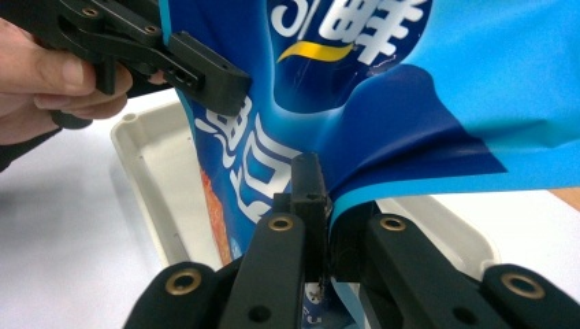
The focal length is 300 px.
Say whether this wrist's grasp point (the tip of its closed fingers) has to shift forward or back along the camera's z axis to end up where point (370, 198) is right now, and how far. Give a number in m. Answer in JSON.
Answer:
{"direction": "back", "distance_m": 0.033}

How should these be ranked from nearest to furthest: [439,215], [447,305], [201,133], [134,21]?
[447,305], [134,21], [201,133], [439,215]

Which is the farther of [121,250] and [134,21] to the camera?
[121,250]

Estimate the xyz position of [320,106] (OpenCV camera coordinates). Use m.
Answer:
(0.010, -0.019, 0.099)

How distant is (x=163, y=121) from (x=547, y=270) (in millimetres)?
388

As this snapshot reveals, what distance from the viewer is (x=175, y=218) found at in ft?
0.886

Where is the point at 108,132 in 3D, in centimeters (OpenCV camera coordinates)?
(-21.5, -3.8, 35.2)

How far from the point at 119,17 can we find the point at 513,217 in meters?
0.338

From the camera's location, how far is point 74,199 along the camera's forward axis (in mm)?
285

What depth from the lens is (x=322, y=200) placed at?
0.077 metres

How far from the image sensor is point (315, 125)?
10.5 centimetres

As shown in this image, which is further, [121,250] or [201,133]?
[121,250]

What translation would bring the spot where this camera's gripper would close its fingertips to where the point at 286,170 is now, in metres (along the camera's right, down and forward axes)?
(-0.010, -0.004, 0.010)

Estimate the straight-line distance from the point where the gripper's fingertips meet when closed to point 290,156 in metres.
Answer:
0.014

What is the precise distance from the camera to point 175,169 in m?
0.313

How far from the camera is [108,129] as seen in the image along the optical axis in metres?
0.356

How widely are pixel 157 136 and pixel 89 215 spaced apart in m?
0.108

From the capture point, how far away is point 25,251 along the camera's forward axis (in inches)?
9.76

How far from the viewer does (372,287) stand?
0.074 metres

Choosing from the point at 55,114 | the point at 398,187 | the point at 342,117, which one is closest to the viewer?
the point at 398,187

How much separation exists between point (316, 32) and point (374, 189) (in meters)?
0.061

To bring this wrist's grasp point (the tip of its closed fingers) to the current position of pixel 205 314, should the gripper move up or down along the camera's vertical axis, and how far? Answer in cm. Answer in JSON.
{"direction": "down", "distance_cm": 1.9}

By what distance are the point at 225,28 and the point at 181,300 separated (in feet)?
0.316

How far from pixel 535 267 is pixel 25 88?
14.39 inches

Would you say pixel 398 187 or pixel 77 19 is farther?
pixel 77 19

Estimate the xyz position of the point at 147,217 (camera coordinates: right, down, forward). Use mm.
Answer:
(-110, 41, 230)

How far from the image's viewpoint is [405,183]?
0.250ft
